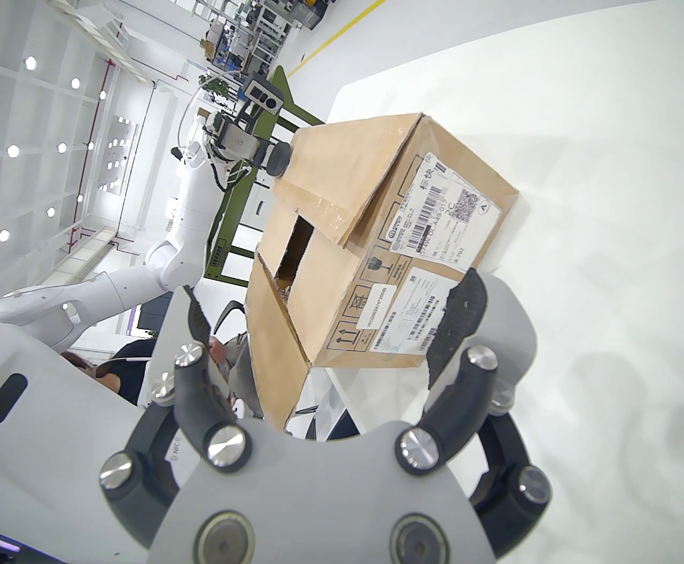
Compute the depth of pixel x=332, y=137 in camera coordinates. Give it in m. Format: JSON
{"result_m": 0.30}
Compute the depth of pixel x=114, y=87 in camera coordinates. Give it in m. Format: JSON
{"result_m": 4.93}
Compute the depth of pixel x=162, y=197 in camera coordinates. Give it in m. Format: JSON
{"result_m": 5.61}
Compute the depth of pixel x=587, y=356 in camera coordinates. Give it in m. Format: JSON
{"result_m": 0.19}
